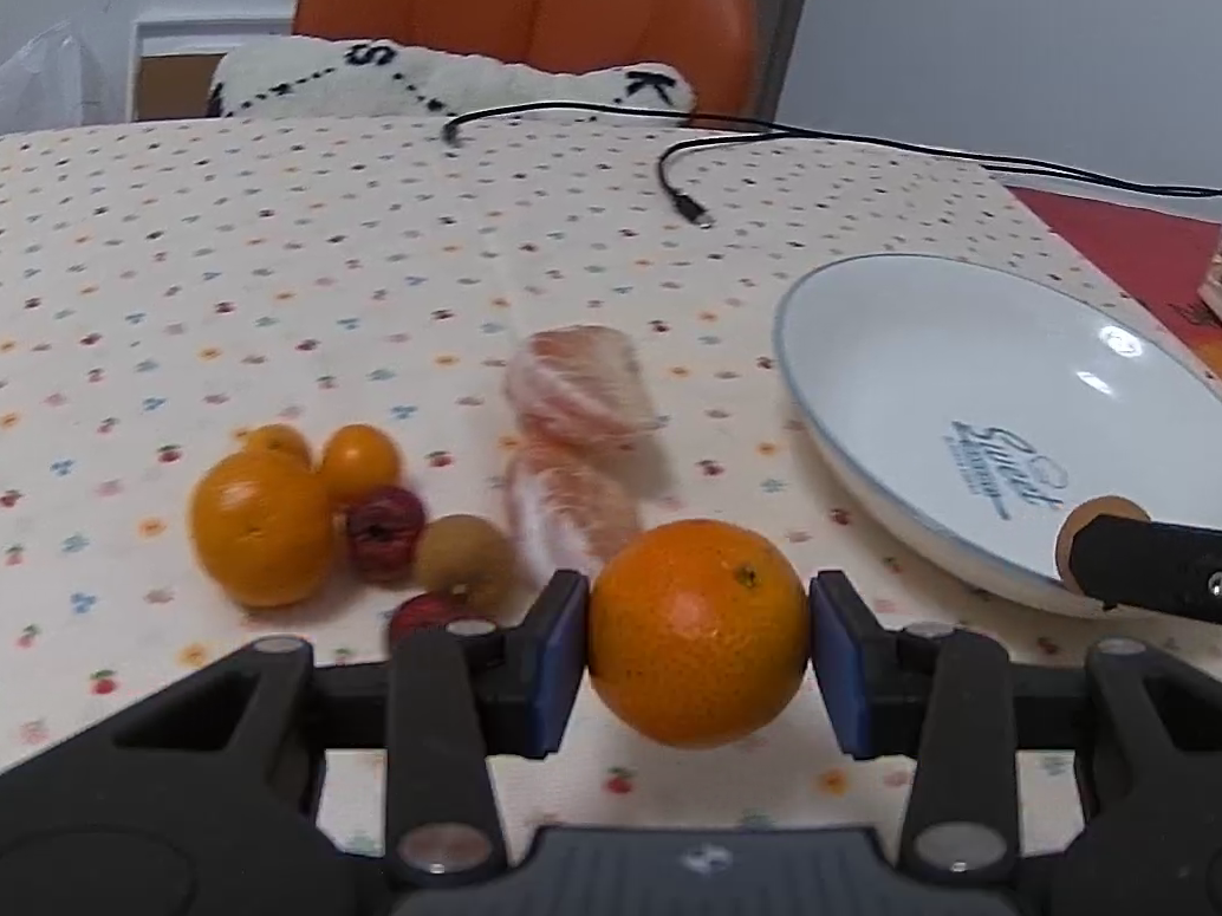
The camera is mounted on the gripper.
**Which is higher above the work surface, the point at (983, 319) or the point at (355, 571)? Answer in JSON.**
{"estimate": "point at (983, 319)"}

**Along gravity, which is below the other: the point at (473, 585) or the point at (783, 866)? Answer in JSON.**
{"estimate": "point at (473, 585)"}

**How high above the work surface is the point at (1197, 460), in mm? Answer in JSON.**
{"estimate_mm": 22}

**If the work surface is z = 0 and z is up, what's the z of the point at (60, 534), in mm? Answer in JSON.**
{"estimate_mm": 0}

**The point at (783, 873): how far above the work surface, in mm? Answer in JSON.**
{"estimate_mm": 124}

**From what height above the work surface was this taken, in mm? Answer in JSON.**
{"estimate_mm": 183}

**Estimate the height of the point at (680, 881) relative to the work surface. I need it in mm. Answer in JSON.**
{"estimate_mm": 123}

